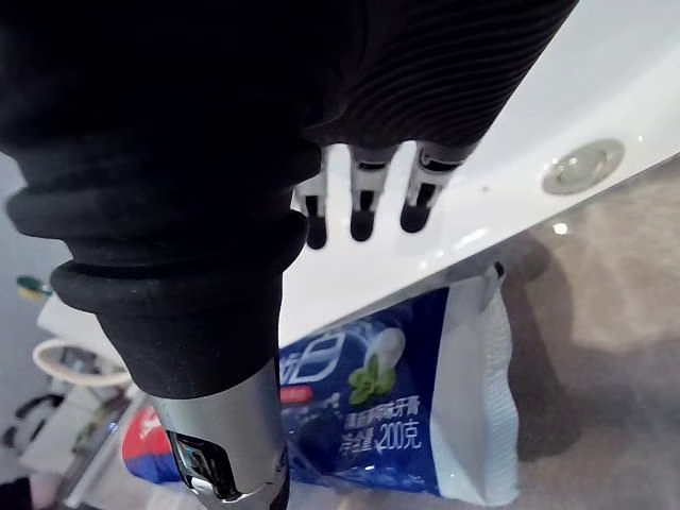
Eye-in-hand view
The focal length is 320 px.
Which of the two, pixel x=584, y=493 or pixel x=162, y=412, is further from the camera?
pixel x=584, y=493
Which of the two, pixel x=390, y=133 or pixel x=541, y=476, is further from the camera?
pixel x=541, y=476
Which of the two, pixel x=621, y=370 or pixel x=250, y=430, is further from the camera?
pixel x=621, y=370
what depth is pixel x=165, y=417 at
6.9 cm
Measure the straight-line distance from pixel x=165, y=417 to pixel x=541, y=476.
13.8 cm
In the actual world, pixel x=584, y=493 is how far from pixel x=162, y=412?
14.3 cm
